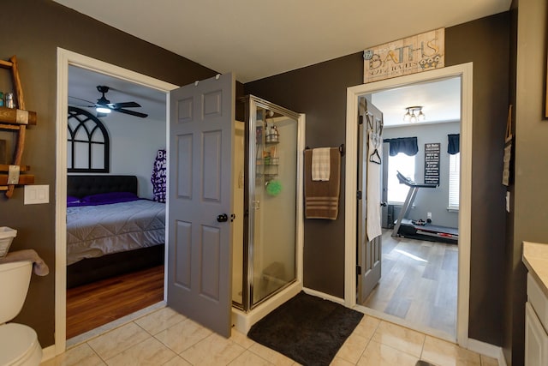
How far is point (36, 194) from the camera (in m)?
1.692
